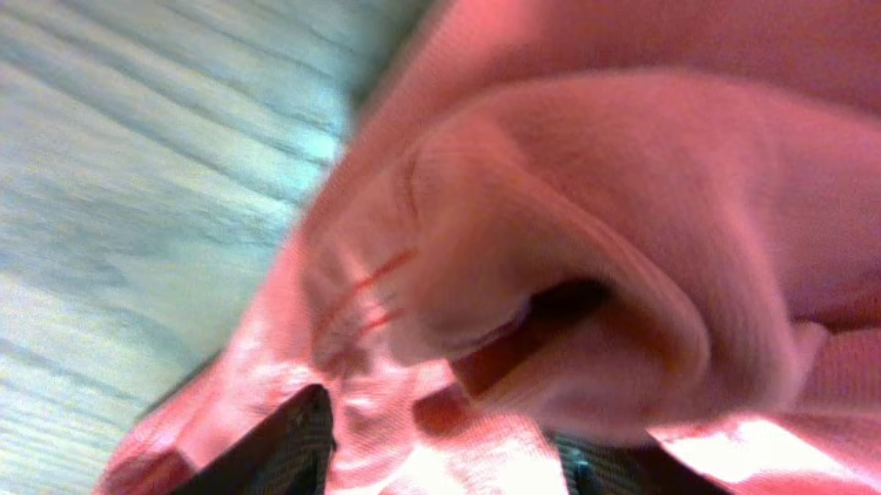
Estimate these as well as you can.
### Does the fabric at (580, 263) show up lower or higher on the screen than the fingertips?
The fabric at (580, 263) is higher in the picture.

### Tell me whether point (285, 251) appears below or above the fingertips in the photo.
Point (285, 251) appears above the fingertips in the photo.

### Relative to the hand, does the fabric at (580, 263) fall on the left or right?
It's right for the fabric at (580, 263).

